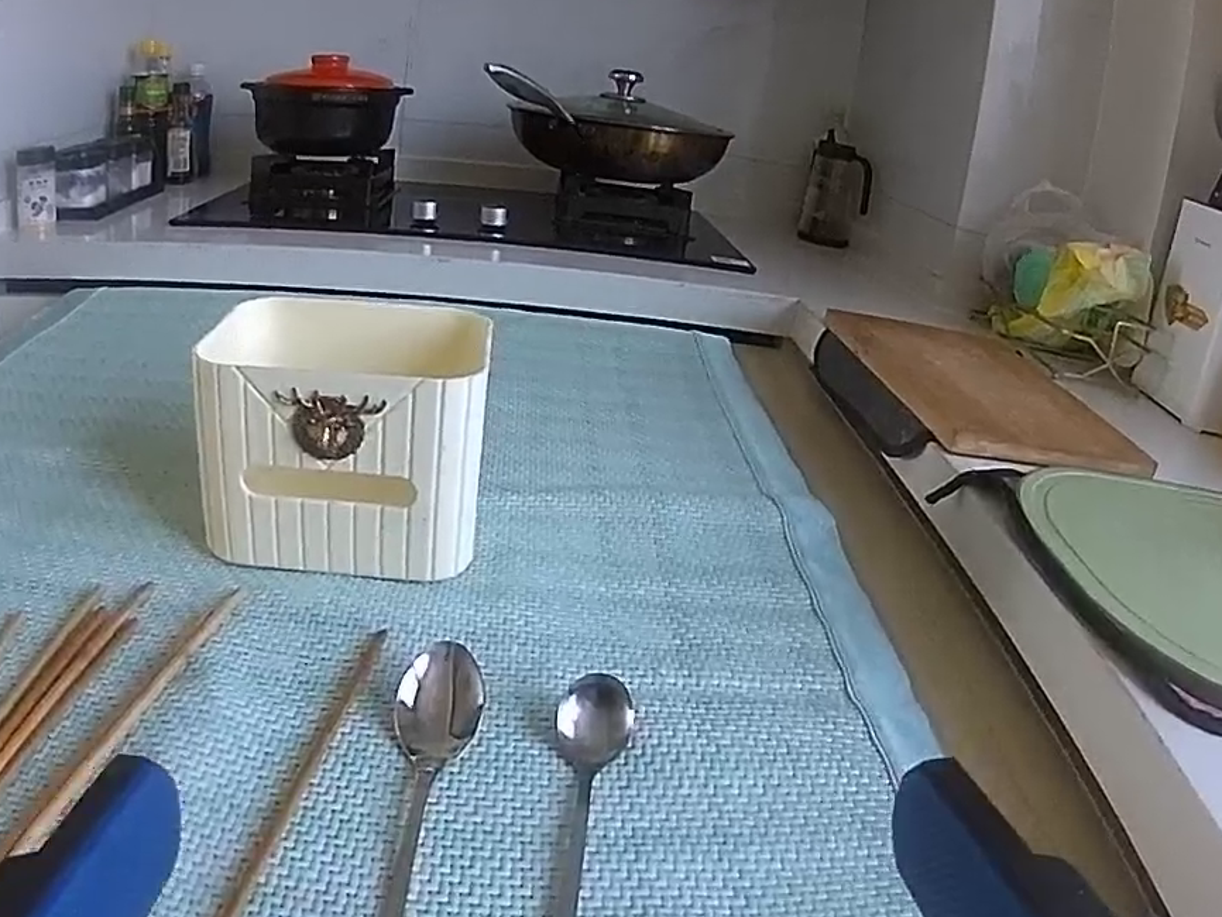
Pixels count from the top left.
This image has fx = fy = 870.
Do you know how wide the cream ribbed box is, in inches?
6.1in

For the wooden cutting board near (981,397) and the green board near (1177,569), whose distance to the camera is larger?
The wooden cutting board

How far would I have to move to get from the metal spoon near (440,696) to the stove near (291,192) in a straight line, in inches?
37.6in

